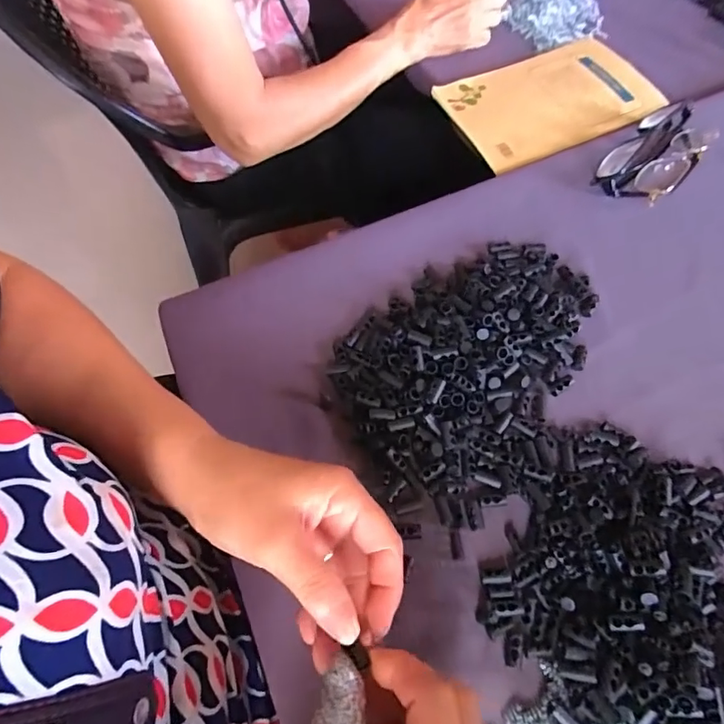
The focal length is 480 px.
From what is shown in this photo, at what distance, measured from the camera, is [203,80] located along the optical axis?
0.456 m

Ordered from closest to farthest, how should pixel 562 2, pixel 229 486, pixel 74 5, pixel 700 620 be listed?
1. pixel 229 486
2. pixel 700 620
3. pixel 74 5
4. pixel 562 2

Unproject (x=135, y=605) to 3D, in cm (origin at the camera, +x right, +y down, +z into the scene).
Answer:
(-10.1, 10.9, 21.4)

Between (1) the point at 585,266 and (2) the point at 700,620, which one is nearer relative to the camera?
(2) the point at 700,620

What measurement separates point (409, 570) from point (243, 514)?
12.3cm

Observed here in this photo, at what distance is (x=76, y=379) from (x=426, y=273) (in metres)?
0.268

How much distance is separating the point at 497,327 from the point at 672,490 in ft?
0.503

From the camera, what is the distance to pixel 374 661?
22.5cm

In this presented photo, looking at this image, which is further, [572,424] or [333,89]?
[333,89]

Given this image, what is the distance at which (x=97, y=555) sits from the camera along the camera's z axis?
200 millimetres

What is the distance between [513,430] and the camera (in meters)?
0.339

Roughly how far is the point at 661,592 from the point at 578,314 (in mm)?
199

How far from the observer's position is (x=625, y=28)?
59.2 centimetres

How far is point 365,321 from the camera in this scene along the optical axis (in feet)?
1.253

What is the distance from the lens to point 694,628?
262 mm

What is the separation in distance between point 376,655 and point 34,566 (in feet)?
0.495

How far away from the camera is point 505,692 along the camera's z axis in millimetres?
272

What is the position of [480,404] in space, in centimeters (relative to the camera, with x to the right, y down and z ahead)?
(8.3, 3.0, 33.9)

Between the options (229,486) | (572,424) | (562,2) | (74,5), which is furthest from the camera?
(562,2)

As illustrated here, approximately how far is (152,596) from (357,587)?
0.352 feet

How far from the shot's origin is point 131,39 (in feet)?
1.776

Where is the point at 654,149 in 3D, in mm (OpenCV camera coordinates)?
(268, -195, 442)
